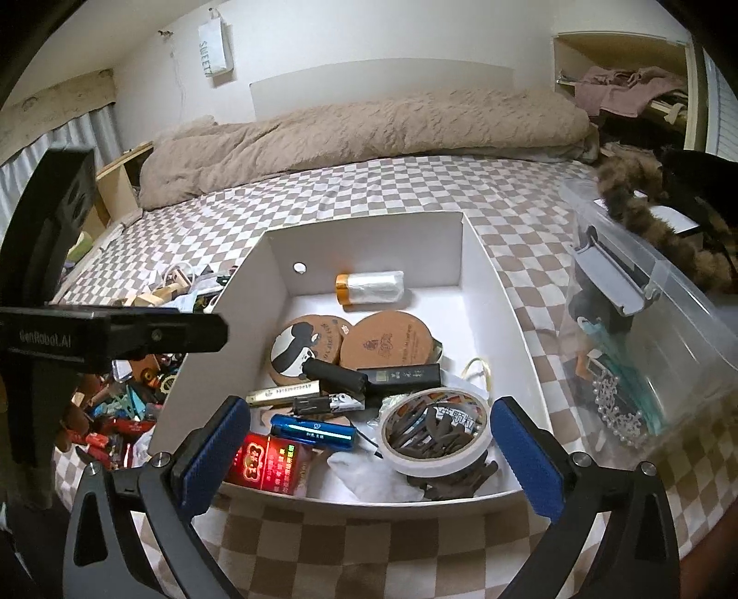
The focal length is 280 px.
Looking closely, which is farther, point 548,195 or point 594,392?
point 548,195

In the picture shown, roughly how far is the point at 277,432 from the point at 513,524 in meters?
0.220

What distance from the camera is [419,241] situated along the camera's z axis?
13.40 inches

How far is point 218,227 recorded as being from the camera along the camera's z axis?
25.36 inches

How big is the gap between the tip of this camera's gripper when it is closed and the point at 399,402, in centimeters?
10.9

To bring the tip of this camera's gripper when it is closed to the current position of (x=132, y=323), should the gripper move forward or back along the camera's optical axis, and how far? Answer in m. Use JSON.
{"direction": "back", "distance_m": 0.036}

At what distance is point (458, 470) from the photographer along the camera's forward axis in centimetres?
15.7

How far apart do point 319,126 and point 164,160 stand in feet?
2.231

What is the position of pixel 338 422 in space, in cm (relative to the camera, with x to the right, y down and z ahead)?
(-3.0, 9.3, 24.0)

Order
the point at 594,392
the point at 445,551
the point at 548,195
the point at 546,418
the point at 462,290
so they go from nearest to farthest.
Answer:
the point at 546,418 < the point at 445,551 < the point at 594,392 < the point at 462,290 < the point at 548,195

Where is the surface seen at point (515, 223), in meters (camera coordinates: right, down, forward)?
(0.278, -0.183, 0.486)

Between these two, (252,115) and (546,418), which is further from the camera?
(252,115)

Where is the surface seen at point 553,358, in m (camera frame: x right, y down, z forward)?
(0.212, 0.048, 0.284)

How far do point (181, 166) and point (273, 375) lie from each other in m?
1.069

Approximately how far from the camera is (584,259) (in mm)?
170

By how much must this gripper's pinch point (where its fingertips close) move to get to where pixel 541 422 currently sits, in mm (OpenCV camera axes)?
(95, 23, 4)

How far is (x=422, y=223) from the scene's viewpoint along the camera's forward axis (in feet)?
1.066

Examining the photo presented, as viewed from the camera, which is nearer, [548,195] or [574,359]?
[574,359]

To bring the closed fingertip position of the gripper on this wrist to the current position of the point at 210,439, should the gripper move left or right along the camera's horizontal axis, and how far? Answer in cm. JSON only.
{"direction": "left", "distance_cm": 5.3}

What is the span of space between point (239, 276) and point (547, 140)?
101.3cm

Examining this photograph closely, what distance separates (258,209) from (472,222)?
534mm

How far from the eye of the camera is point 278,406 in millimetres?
262

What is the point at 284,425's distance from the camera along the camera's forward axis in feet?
0.759

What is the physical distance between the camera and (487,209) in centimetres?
53.3

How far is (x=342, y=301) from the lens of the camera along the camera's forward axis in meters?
0.366

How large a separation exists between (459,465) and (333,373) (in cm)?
14.3

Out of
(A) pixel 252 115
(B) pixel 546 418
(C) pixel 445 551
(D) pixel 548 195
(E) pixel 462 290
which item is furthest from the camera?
(A) pixel 252 115
